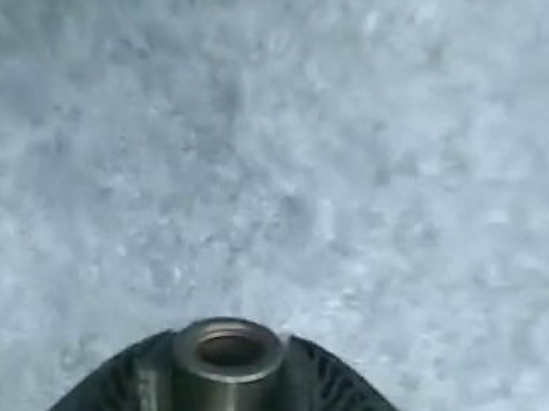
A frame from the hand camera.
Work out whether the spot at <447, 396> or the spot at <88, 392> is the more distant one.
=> the spot at <447, 396>
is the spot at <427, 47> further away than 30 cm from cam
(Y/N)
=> N
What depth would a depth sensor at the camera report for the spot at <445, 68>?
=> approx. 14.8 cm
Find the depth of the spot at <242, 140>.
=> approx. 15.0 cm
